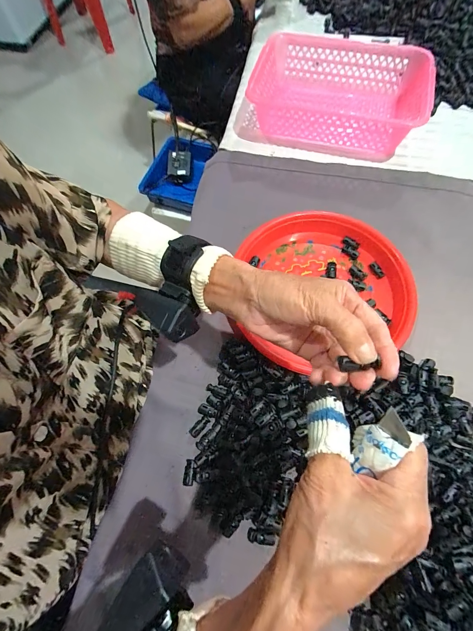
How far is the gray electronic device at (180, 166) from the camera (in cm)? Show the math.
Endpoints: (180, 150), (180, 178)
Real size ≈ 9.1 cm
Apparent size = 178 - 150 = 28 px
Focal length ≈ 290 px
Distance = focal length × real size / apparent size = 290 × 9.1 / 28 = 94.2 cm
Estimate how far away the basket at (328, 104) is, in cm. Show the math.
Endpoints: (247, 83), (433, 108)
Real size ≈ 35.8 cm
Apparent size = √((433 - 247)² + (108 - 83)²) = 188 px
Distance = focal length × real size / apparent size = 290 × 35.8 / 188 = 55.2 cm
